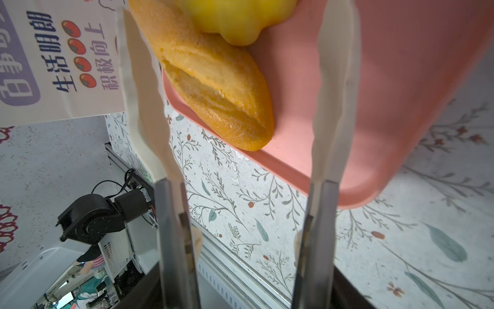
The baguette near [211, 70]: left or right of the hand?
Left.

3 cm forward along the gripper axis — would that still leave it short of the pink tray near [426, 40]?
Yes.

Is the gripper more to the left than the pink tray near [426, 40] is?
Yes.

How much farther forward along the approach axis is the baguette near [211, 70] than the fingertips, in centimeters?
Approximately 8 cm.

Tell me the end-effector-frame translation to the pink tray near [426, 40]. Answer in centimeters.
Right: 10 cm / up: 10 cm / forward: 4 cm.

